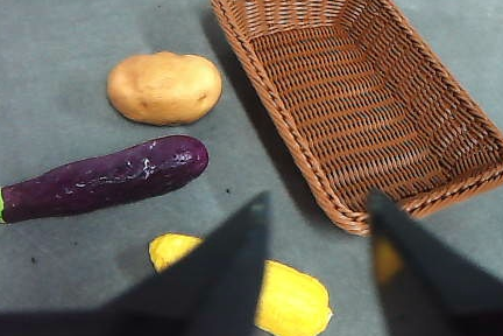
<question>Hey, the place where the eggplant @ (154, 168) is: how would the basket @ (369, 111) have to move to get there, in the camera's left/right, up/down and forward/back? I need it in centimetres.</question>
<answer>17.6 cm left, 4.0 cm down, 13.7 cm back</answer>
<question>to bring the basket @ (369, 111) to the yellow corn @ (293, 312), closer to camera or farther from camera?</question>
<answer>closer</answer>
<question>Down or up in the picture: which way must the yellow corn @ (293, 312) go to end up at the basket @ (369, 111)?</question>
<answer>up</answer>
<question>I need the yellow corn @ (293, 312) at the basket @ (369, 111). Do I move it left or right in the picture?</question>
<answer>right</answer>
